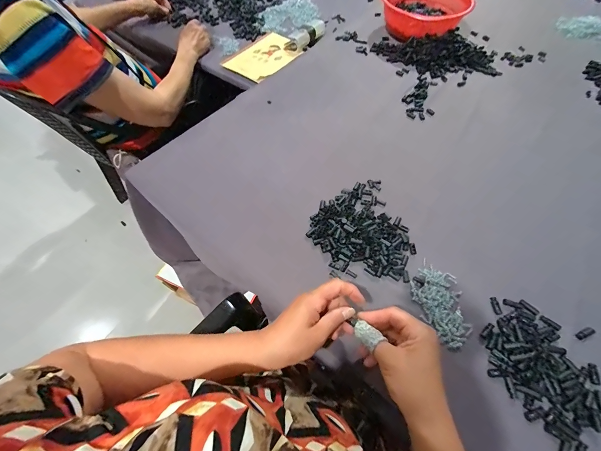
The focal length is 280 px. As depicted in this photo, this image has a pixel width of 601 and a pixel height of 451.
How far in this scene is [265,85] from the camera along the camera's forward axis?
0.694 meters

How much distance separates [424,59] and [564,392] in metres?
0.751

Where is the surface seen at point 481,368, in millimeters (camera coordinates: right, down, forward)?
(240, 189, 377)

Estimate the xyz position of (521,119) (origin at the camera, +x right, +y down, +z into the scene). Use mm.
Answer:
(475, -228, 611)

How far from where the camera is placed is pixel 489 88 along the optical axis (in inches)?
27.59

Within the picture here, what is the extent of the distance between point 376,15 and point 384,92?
0.426 metres

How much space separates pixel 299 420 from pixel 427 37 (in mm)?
902

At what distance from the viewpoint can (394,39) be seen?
32.63 inches

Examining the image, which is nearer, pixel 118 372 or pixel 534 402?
pixel 118 372

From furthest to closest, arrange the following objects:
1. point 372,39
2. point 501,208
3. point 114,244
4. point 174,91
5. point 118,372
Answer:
point 114,244
point 372,39
point 174,91
point 501,208
point 118,372

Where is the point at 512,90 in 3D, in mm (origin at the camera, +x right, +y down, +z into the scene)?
(519, -331, 696)

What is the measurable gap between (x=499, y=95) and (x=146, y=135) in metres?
0.900

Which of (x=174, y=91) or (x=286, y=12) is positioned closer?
(x=174, y=91)

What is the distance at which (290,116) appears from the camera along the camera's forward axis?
0.681 m

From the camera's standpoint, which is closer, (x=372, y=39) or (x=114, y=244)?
(x=372, y=39)

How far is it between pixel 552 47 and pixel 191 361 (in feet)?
3.859

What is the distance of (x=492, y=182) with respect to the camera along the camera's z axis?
21.52 inches

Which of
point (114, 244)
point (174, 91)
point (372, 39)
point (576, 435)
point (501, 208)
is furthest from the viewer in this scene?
point (114, 244)

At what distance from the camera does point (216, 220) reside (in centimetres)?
71.2

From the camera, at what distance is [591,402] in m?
0.356

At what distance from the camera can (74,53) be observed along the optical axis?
1.650 ft

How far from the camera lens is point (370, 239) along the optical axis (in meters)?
0.452

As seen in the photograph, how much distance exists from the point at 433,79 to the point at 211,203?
64.0 centimetres
